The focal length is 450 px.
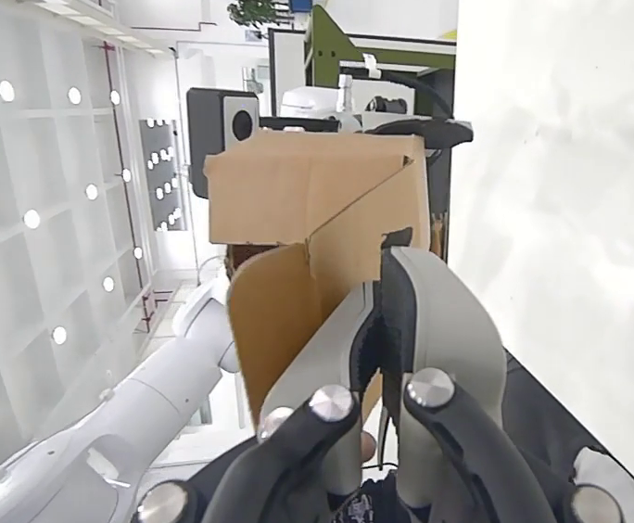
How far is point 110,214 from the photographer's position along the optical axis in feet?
19.570

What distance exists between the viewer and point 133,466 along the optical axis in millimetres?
494

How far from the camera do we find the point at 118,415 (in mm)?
497

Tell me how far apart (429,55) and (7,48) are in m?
5.089

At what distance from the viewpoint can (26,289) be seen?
461.6 centimetres

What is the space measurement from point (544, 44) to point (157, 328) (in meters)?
6.332

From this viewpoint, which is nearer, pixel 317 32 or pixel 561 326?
pixel 561 326

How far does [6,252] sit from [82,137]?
1.757 m

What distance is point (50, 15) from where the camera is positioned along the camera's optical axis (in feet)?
16.555

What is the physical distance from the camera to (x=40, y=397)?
15.207ft

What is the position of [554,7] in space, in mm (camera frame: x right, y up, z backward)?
(213, 235, -365)

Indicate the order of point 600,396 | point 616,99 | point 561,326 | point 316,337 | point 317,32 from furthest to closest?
point 317,32 > point 561,326 > point 600,396 > point 616,99 > point 316,337

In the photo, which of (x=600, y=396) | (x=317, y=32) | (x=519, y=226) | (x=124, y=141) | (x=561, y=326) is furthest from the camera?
(x=124, y=141)

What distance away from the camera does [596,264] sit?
1.102 ft

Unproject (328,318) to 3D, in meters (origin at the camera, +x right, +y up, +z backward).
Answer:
(0.003, -0.014, -0.113)

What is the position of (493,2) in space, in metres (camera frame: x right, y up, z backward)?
(0.197, 0.299, -0.471)

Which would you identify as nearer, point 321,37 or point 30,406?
point 321,37

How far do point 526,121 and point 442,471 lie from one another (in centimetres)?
43.9

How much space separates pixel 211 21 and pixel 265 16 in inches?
47.99

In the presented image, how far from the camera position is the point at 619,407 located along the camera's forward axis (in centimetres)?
31.8

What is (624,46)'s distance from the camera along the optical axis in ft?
0.938

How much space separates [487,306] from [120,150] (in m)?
6.413

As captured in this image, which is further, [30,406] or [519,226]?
[30,406]
